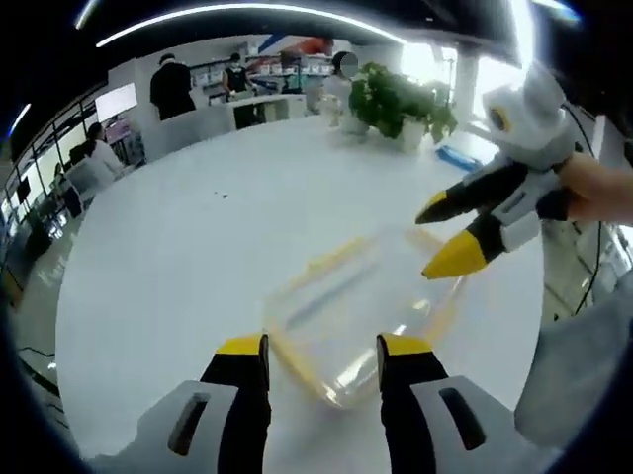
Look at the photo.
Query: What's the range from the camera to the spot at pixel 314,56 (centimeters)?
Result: About 347.7 centimeters from the camera.
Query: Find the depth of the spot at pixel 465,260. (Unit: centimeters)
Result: Roughly 12.1 centimeters.
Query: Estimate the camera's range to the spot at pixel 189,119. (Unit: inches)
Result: Somewhere near 26.5 inches.
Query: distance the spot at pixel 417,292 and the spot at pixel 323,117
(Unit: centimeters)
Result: It's about 82.1 centimeters.
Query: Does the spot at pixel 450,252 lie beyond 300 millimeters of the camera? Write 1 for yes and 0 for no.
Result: 0
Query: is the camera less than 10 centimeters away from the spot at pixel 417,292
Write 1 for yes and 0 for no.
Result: 0
